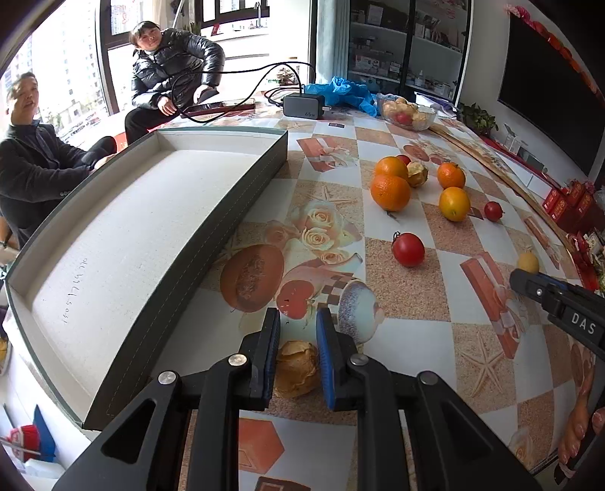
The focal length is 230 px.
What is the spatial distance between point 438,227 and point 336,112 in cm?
32.7

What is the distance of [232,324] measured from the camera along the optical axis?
12.5 centimetres

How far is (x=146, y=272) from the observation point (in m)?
0.140

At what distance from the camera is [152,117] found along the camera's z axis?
984 millimetres

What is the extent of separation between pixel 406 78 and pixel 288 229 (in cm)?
189.1

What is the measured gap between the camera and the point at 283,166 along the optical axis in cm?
23.3

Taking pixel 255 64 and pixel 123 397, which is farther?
pixel 255 64

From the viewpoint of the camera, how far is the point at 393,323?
0.127m

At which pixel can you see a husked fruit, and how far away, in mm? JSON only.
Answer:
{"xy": [297, 368], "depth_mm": 97}

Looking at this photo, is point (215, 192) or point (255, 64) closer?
point (215, 192)

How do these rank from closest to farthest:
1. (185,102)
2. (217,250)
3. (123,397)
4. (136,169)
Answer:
(123,397) → (217,250) → (136,169) → (185,102)

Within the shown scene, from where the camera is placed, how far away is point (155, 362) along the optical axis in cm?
10.4

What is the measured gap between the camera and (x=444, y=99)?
3.983ft

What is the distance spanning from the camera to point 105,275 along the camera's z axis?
135 millimetres

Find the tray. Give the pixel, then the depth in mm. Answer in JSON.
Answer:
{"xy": [114, 242], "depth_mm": 157}

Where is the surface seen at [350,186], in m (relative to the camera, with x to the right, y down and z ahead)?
(0.051, -0.069, 0.212)

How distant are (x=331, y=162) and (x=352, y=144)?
0.225ft

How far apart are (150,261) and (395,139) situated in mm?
360

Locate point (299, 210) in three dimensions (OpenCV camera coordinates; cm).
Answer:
(0.2, -3.8, 18.6)
